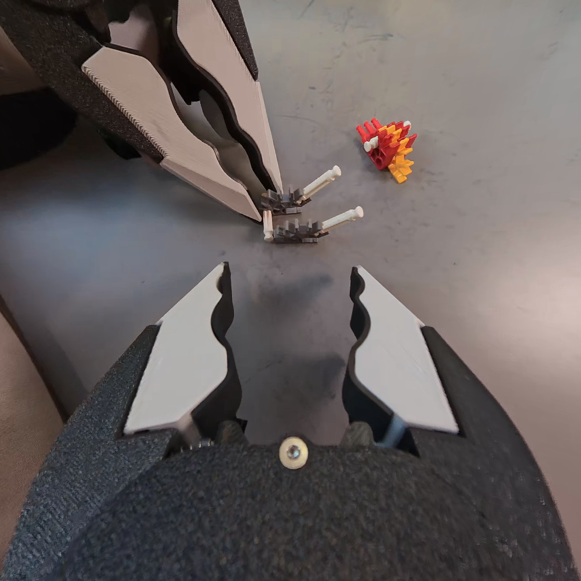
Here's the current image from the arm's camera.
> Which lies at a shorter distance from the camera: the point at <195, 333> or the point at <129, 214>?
point at <195, 333>
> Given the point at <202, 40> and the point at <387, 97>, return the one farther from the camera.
point at <387, 97>
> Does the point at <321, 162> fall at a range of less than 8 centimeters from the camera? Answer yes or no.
no
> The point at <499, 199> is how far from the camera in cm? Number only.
17.0
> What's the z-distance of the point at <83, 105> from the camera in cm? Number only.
10.7
